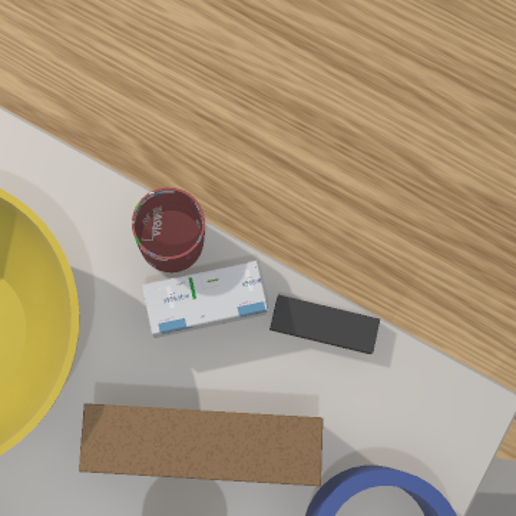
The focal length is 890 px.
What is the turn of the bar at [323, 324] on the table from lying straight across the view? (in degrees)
13
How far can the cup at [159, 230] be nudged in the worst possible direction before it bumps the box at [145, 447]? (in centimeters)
9.4
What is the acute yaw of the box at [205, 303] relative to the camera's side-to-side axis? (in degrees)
13
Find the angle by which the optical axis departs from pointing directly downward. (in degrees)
11
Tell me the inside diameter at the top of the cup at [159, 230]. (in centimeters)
4.4
